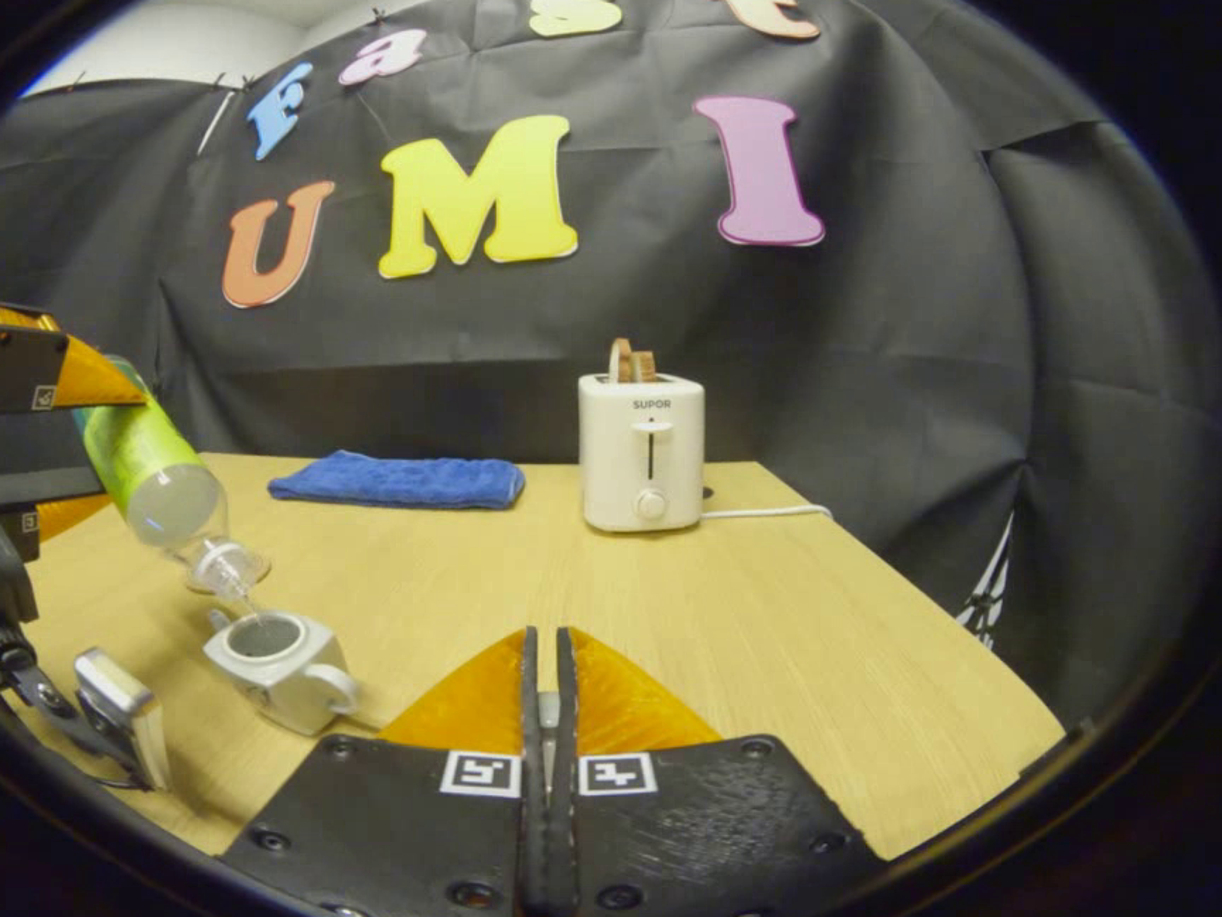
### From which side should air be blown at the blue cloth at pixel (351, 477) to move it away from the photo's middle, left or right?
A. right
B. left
A

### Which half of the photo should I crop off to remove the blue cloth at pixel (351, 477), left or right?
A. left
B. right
A

